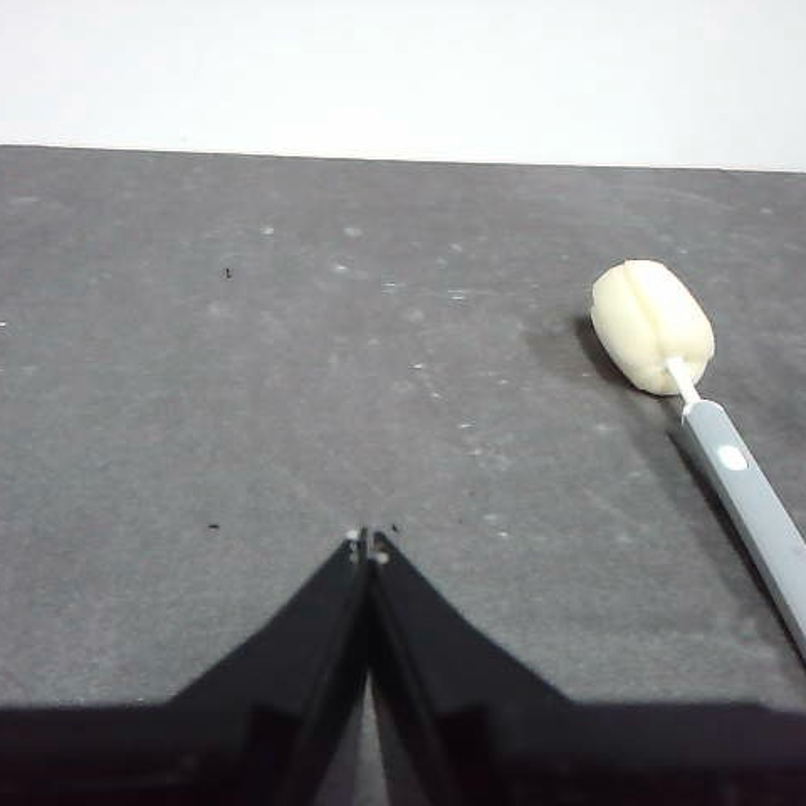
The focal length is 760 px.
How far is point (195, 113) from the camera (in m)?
0.702
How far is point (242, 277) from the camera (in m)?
0.503
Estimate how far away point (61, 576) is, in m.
0.278
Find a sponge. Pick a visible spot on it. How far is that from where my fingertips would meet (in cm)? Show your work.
Where the fingertips would meet: pixel (373, 587), depth ≈ 12.3 cm
Sponge: pixel (650, 319), depth ≈ 39.8 cm
Ahead = object depth − fingertip depth = 39.8 − 12.3 = 27.5 cm
Right of the fingertips ≈ 14.7 cm
Down from the fingertips ≈ -7.4 cm
Total distance = √(ahead² + right² + down²) = √(27.5² + 14.7² + (-7.4)²) = 32.0 cm
